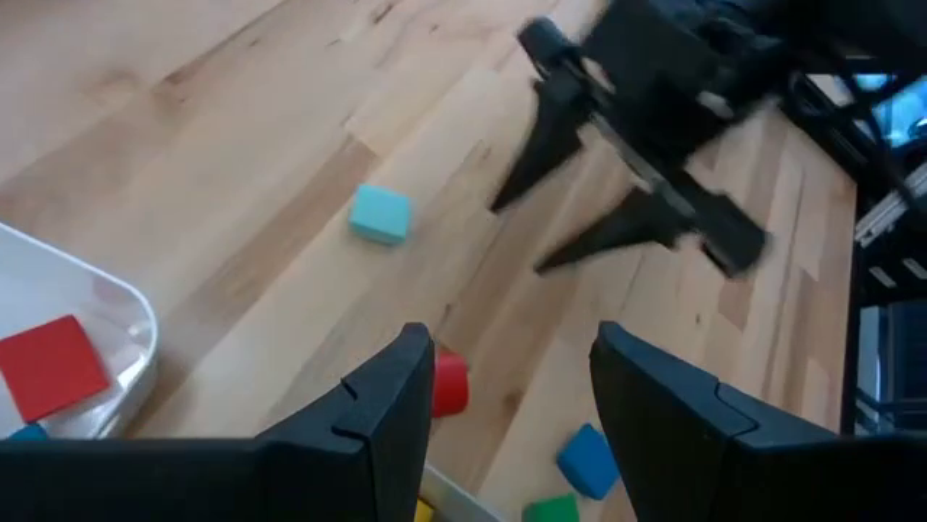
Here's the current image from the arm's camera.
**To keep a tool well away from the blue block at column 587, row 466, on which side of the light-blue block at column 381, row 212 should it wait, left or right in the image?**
left

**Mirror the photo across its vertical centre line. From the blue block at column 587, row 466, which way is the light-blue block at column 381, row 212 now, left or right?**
right

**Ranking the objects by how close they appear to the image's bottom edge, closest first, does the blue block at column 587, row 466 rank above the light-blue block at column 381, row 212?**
yes

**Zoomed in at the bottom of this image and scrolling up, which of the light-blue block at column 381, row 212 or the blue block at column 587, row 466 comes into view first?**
the blue block

